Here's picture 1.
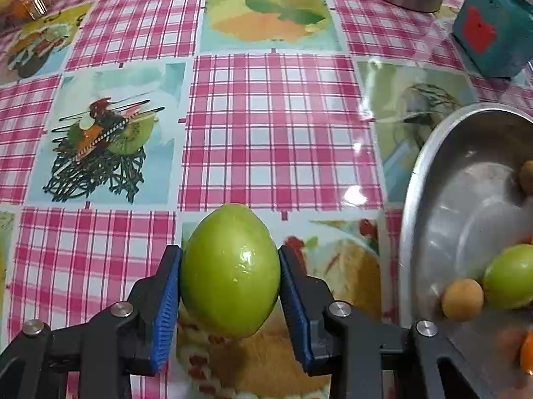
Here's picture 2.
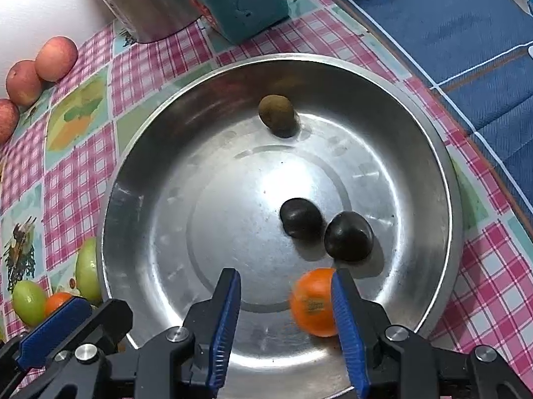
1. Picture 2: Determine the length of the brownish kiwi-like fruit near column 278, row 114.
3.4 cm.
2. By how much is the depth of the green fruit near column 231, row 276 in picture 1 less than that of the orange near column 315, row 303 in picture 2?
5.3 cm.
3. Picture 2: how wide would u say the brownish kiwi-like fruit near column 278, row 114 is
2.3 cm.
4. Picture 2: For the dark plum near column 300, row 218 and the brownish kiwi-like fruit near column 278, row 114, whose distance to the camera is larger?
The brownish kiwi-like fruit.
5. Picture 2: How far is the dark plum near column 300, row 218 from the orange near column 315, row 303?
5.2 cm.
